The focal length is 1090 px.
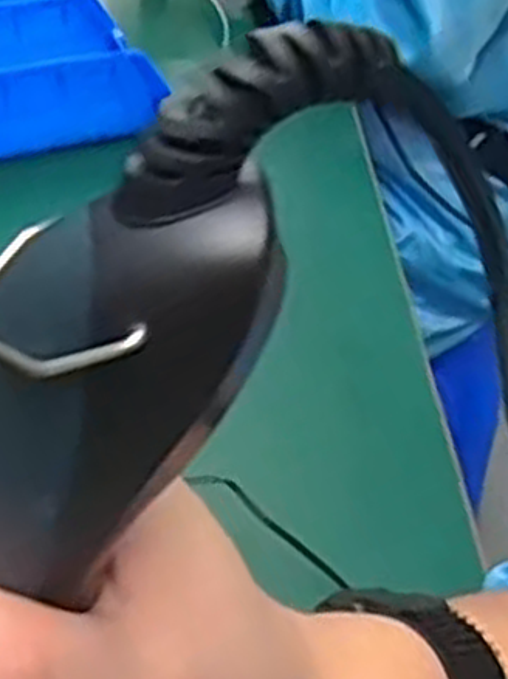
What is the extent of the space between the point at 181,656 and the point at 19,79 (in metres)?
0.54

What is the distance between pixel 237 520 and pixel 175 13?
0.57 meters

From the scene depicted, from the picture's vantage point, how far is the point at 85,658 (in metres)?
0.18

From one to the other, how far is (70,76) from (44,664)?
0.57m

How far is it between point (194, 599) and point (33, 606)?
0.123 feet

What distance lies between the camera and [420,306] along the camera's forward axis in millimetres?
1038

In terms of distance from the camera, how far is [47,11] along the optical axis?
2.465ft

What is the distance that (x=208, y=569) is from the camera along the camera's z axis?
0.708 ft

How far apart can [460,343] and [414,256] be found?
5.64 inches

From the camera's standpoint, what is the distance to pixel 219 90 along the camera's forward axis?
0.14 m

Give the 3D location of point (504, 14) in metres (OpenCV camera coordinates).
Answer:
(0.188, -0.246, 0.847)

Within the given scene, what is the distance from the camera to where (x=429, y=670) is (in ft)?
0.88

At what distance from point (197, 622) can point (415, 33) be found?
2.229 feet

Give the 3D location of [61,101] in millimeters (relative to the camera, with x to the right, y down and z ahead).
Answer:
(-125, -154, 696)

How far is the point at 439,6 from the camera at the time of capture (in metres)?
0.80

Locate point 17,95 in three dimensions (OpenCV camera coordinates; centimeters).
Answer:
(-14.9, -15.4, 67.5)

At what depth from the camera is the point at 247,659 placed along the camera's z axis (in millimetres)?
214

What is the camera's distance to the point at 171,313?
152 millimetres
